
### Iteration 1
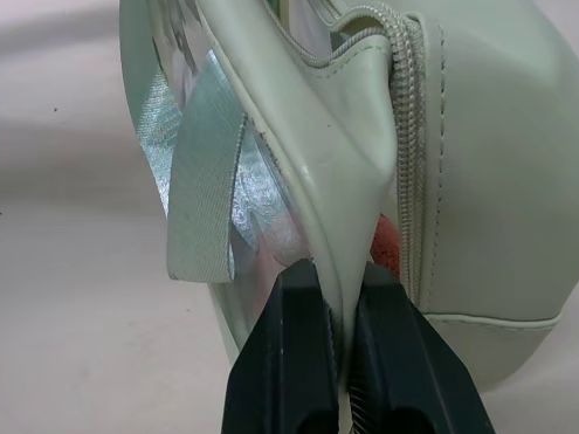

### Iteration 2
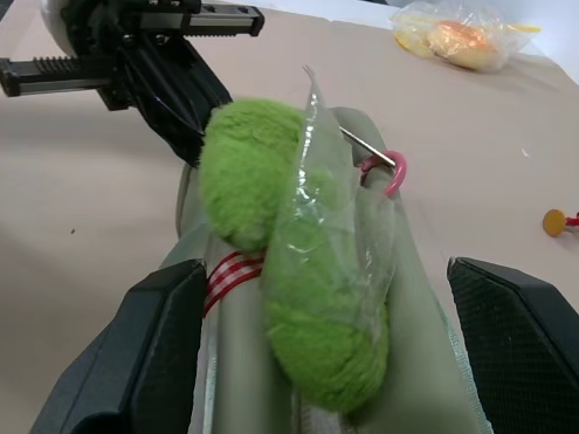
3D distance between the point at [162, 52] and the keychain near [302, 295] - 14 cm
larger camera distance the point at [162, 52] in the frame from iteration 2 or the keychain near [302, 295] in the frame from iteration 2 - the point at [162, 52] in the frame from iteration 2
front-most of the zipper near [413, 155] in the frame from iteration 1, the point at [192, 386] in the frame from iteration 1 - the zipper near [413, 155] in the frame from iteration 1
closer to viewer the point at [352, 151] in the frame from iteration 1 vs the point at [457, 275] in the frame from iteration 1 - the point at [352, 151] in the frame from iteration 1
